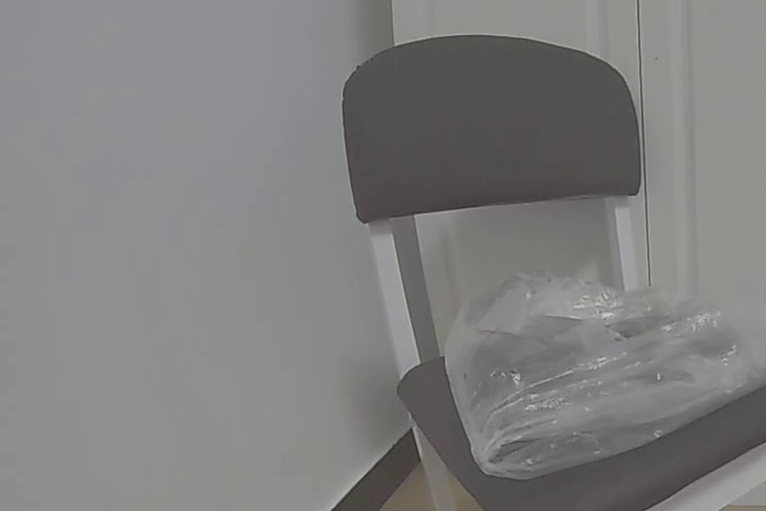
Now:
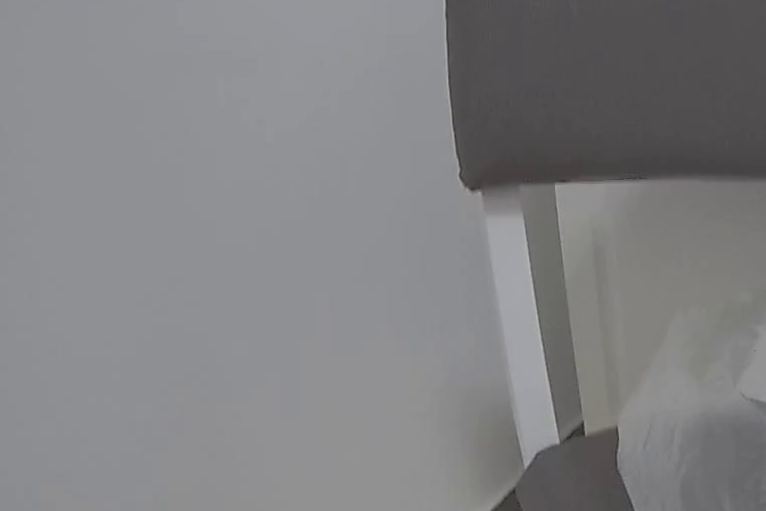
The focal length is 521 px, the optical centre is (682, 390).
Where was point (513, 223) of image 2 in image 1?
[387, 239]
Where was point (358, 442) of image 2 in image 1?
[278, 401]
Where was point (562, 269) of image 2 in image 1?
[422, 263]
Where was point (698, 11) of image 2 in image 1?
[488, 107]
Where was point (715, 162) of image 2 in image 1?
[503, 195]
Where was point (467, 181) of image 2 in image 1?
[361, 218]
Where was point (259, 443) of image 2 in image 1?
[211, 400]
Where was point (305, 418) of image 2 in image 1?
[241, 382]
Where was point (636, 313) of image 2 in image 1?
[476, 291]
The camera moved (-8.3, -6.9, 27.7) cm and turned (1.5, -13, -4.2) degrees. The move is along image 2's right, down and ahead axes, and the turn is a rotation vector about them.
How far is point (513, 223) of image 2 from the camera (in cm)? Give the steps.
In image 1: (387, 239)
Lens distortion: too large to triangulate
Estimated depth ≈ 31.3 cm
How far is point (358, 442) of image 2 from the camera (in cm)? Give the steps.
In image 1: (278, 401)
Lens distortion: too large to triangulate
Estimated depth ≈ 58.9 cm
